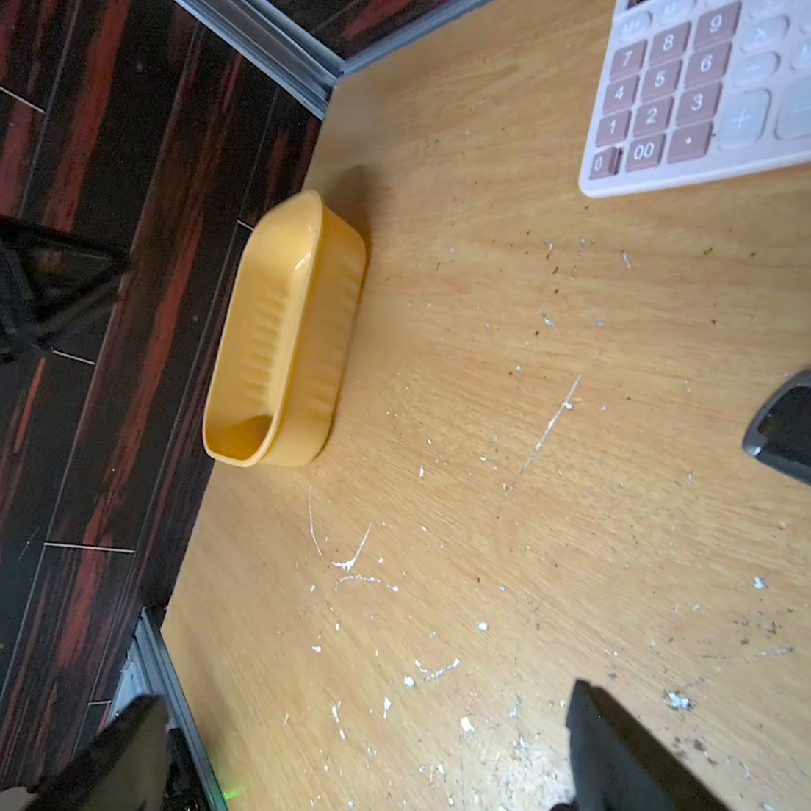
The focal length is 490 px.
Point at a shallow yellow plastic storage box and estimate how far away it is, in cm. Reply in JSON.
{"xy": [281, 301], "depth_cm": 55.0}
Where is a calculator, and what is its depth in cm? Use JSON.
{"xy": [732, 84], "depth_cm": 23.2}
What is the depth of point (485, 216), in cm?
36.3
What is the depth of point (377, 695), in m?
0.345
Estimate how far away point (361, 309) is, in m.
0.461
